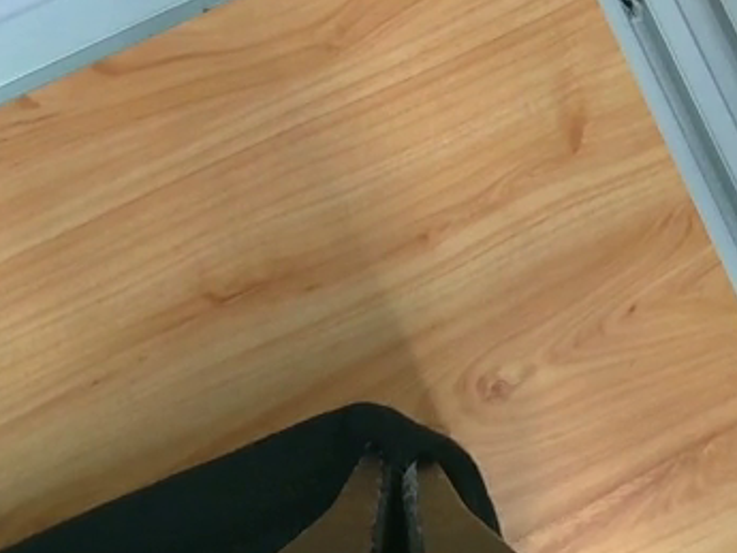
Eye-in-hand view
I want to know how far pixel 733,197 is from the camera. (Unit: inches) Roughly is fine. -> 11
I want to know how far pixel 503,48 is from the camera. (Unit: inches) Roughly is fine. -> 11
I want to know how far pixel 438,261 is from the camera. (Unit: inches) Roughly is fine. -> 11
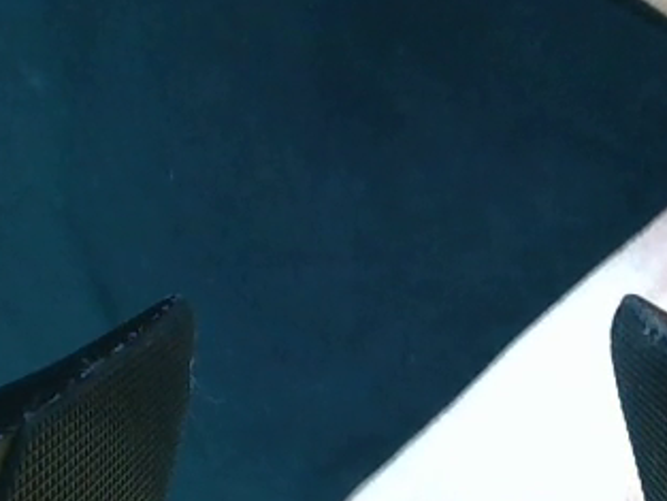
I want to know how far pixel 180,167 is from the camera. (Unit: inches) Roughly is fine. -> 8
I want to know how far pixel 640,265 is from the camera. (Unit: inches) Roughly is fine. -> 7
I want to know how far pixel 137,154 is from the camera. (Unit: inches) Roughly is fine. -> 8
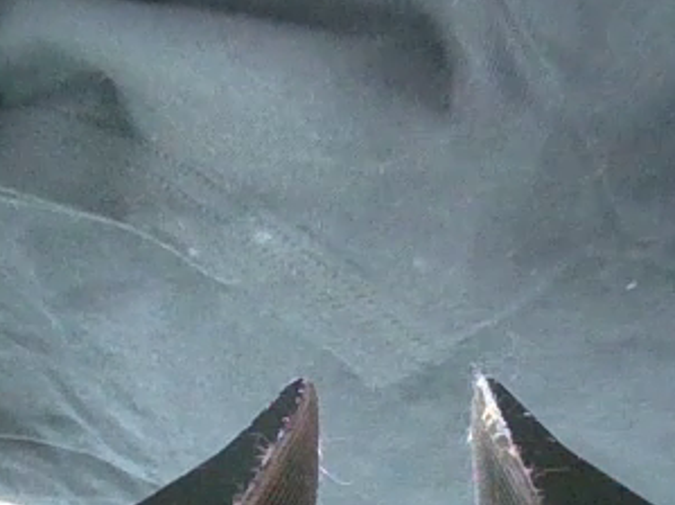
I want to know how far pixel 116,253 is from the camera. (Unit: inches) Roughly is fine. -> 10
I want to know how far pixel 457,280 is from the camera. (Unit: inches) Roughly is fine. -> 8
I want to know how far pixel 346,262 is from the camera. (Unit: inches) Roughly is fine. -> 8
